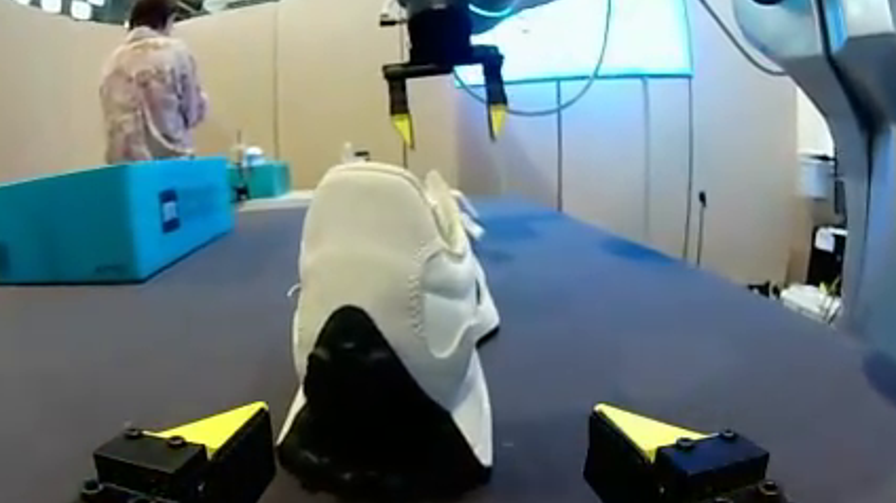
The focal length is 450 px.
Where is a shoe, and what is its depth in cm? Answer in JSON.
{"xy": [387, 423], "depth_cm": 14.9}
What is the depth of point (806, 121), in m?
1.991
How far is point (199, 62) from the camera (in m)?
2.323
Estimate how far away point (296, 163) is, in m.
2.402
